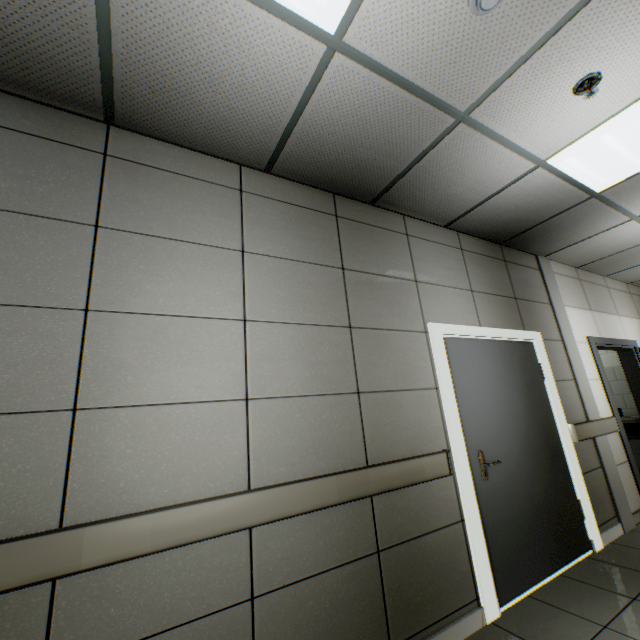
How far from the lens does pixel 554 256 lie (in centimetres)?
442

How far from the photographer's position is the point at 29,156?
1.70 m

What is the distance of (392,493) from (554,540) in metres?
1.88

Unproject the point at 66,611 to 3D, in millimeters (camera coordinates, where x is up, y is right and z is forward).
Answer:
(-1172, -1020, 1287)

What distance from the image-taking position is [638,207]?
3.40 m

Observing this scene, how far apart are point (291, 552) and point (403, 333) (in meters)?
1.72

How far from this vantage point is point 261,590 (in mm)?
1641

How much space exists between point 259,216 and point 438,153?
1.42 meters

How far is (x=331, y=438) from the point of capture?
2.08 m

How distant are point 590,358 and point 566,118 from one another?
11.2ft

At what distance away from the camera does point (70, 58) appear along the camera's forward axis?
1585mm

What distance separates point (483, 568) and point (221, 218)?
3.13m

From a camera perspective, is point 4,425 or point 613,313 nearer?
point 4,425

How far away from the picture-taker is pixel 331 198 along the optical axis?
108 inches

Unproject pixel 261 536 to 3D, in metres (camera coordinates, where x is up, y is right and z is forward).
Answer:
(-1.16, -0.31, 1.71)

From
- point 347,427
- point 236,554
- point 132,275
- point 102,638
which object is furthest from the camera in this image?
point 347,427

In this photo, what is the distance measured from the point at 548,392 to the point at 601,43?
3067 mm

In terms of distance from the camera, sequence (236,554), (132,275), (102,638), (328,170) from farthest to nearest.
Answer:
(328,170), (132,275), (236,554), (102,638)

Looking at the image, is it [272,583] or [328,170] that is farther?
[328,170]

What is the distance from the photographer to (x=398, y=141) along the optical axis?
7.43ft

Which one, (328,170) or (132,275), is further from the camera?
(328,170)

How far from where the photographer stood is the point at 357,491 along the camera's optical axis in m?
2.01

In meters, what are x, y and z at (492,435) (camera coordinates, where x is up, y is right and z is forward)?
(-1.03, 1.53, 2.84)
